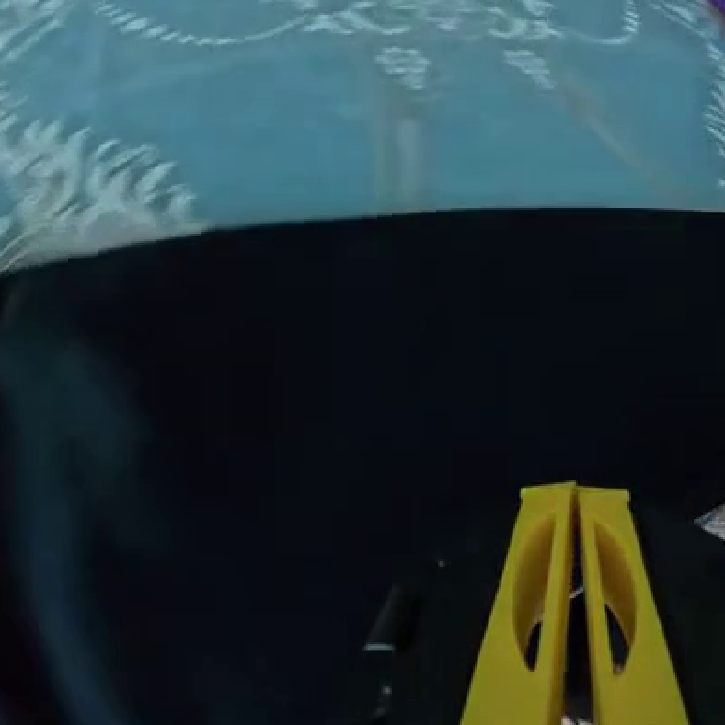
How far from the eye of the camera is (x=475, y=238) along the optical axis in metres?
0.411

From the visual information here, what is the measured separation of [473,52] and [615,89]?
19.1cm

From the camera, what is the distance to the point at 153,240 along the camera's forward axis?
429 millimetres

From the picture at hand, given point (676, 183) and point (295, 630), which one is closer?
point (295, 630)

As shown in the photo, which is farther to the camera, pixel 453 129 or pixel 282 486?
pixel 453 129

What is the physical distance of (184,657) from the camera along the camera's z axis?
289 mm

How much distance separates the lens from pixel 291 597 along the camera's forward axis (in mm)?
308

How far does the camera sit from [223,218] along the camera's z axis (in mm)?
442

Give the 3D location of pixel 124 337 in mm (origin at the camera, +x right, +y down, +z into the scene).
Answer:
(-158, -23, 344)

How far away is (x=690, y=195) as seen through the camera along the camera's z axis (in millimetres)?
540

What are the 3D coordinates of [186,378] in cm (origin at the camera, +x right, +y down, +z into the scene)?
(-11.6, 0.5, 34.8)

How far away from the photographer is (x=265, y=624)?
30.1 centimetres

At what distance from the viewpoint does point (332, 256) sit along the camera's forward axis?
1.293 feet

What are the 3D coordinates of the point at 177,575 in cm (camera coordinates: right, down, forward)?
(-12.2, 11.9, 30.7)

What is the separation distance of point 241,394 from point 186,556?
0.348ft

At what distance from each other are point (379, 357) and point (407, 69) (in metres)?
0.358

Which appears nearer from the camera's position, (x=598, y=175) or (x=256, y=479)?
(x=256, y=479)

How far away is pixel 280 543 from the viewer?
320mm

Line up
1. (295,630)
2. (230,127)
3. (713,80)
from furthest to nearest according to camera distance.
(713,80), (230,127), (295,630)

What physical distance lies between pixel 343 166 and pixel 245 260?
14.9 centimetres

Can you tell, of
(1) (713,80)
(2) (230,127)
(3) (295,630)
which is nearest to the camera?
(3) (295,630)

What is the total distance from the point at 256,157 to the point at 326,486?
0.302 metres

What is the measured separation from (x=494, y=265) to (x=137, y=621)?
0.350 m
